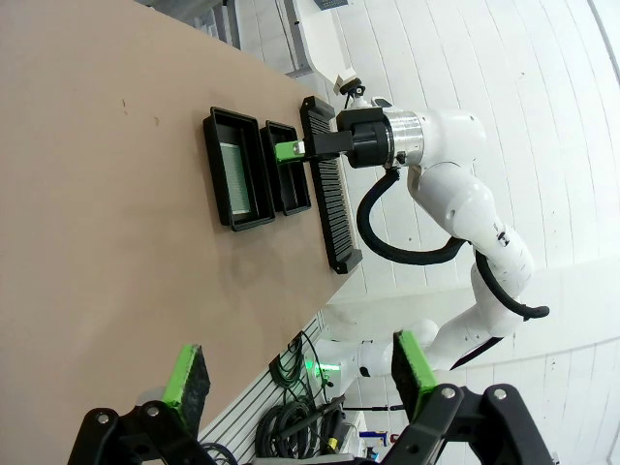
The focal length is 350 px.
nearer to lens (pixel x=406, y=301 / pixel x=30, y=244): pixel x=30, y=244
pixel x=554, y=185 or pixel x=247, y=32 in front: pixel x=554, y=185
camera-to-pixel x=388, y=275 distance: 2.11 meters
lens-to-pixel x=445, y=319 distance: 1.96 meters
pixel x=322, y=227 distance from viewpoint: 0.90 meters
